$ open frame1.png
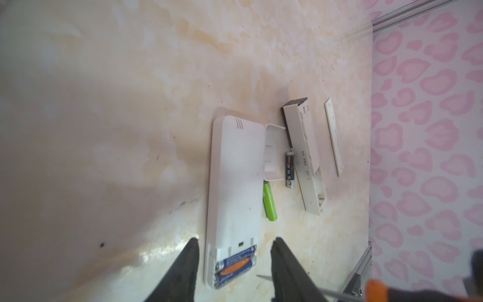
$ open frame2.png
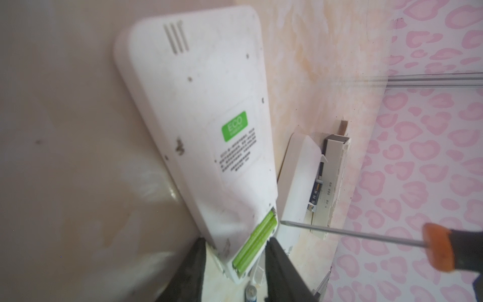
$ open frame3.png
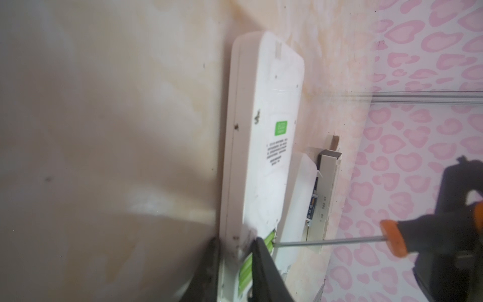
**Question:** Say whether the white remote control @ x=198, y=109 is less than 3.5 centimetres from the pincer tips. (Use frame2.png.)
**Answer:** No

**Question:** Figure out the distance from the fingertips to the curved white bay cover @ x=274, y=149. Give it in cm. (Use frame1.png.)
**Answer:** About 12.4 centimetres

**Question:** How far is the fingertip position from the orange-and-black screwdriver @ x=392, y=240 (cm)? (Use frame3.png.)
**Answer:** About 9.3 centimetres

